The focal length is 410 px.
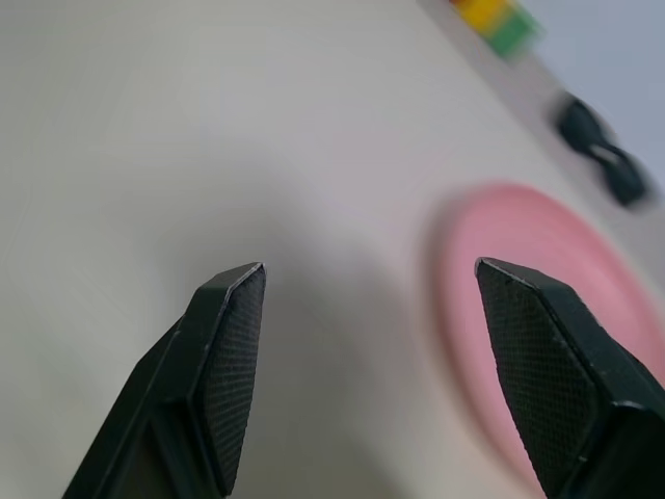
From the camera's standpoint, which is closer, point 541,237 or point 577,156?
point 541,237

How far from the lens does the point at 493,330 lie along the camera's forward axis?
0.309 feet

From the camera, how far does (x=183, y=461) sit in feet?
0.20

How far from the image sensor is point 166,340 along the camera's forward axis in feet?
0.22

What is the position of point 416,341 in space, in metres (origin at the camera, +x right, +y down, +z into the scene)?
(0.039, 0.041, 0.182)

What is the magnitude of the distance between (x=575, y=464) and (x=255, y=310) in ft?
0.21

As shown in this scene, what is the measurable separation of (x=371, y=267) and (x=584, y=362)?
13.2 centimetres

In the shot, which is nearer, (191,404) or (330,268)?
(191,404)

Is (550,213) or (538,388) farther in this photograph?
(550,213)

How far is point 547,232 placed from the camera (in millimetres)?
282

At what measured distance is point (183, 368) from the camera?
6.3 centimetres

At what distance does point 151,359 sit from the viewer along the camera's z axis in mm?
66

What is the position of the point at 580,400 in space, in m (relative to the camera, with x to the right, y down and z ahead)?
(0.038, 0.023, 0.061)

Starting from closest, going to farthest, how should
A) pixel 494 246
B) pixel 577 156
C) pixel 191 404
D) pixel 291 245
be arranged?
1. pixel 191 404
2. pixel 291 245
3. pixel 494 246
4. pixel 577 156

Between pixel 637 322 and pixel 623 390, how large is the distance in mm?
267

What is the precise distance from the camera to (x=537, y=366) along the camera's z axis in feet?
0.24

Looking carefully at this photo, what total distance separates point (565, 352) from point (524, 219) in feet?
0.76

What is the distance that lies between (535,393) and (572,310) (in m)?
0.02

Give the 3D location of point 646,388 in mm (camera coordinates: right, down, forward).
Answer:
(45, 20, 58)

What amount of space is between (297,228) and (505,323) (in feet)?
0.37

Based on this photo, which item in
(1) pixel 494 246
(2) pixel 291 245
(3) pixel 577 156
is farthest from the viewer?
(3) pixel 577 156

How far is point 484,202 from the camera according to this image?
0.25m

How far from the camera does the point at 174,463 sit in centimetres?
6.1
